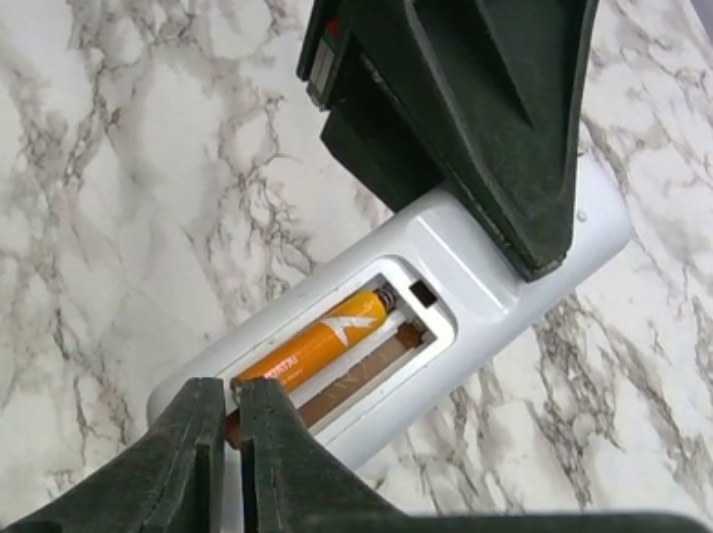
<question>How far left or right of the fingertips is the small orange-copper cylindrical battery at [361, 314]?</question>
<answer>Right by 3.0 cm</answer>
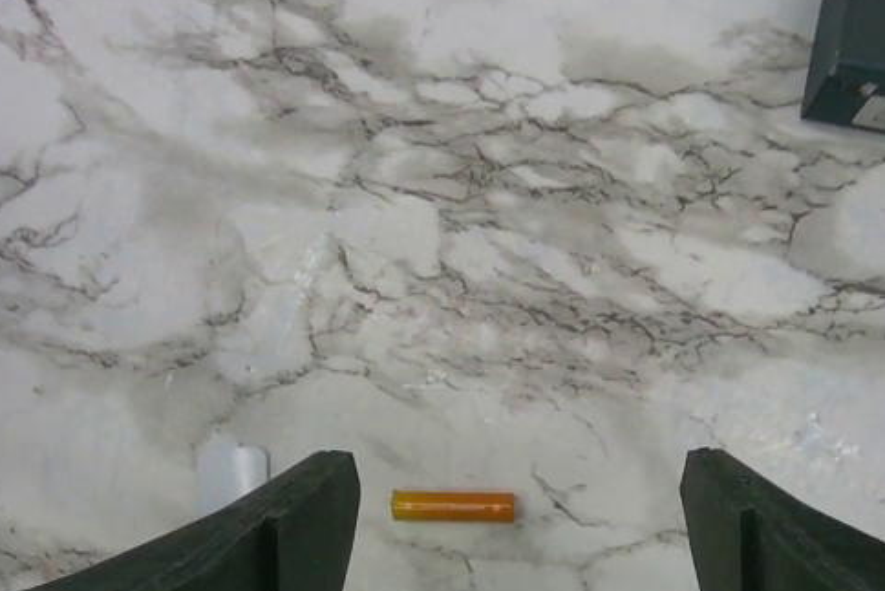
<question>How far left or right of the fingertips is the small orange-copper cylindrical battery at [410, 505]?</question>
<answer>Left by 4.1 cm</answer>
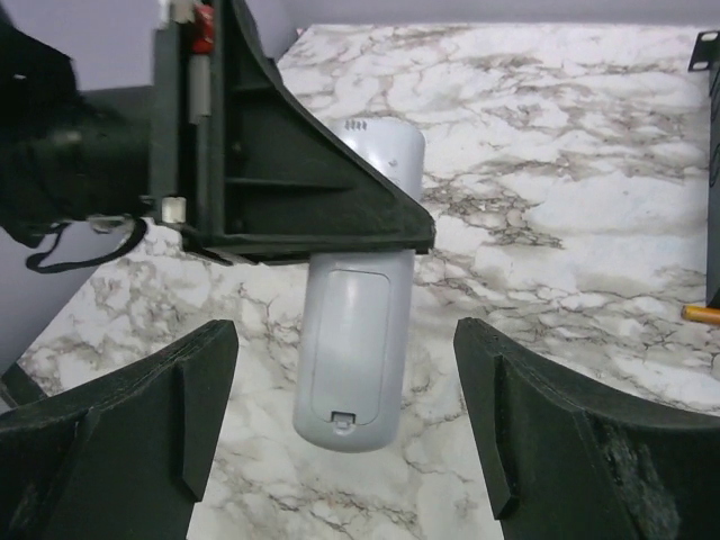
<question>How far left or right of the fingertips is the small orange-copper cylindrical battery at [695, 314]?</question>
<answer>Right by 25.5 cm</answer>
